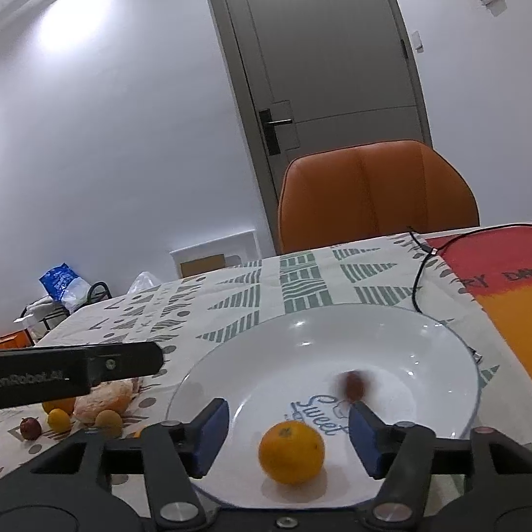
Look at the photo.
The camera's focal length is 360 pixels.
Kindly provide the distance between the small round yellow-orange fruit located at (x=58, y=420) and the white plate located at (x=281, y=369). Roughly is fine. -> 22cm
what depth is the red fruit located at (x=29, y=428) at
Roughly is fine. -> 29cm
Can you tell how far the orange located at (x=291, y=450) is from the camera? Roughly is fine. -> 19cm
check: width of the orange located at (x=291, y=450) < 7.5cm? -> yes
